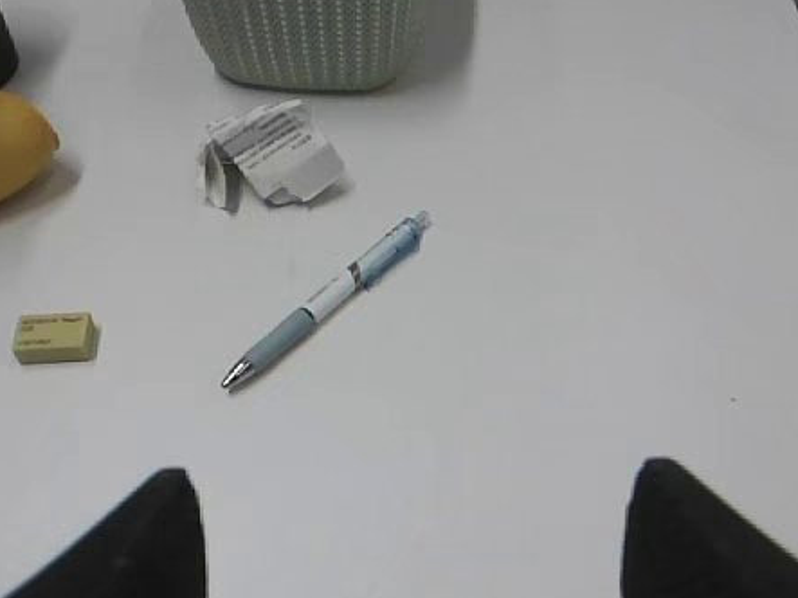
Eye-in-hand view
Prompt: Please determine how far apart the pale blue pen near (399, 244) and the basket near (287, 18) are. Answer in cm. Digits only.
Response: 14.4

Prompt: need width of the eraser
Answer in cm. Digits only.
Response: 2.1

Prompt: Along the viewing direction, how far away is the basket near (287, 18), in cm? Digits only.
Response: 48.1

